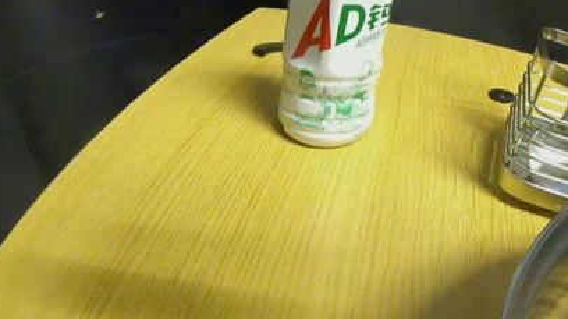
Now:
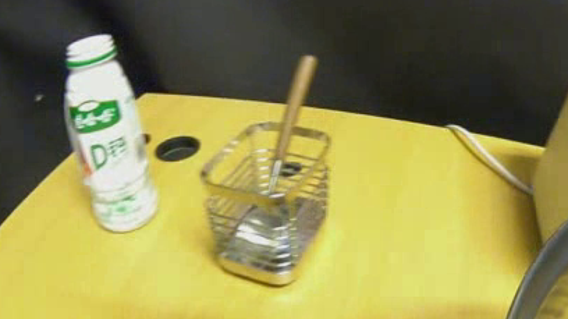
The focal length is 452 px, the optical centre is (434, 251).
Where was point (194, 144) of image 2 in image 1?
hidden
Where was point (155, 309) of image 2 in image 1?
[452, 260]
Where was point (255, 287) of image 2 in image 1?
hidden
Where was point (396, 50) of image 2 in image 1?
out of view
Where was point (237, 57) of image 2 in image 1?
out of view
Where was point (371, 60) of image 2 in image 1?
out of view
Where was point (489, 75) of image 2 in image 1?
out of view
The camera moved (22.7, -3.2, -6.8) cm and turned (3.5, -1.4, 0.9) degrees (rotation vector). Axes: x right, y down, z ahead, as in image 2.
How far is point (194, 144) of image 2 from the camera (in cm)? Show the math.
Match in image 1: hidden, so can't triangulate
Depth by eye ≈ 45.8 cm
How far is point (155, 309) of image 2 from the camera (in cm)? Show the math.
Match in image 1: (452, 260)
Lens distortion: too large to triangulate
Depth by eye ≈ 29.3 cm
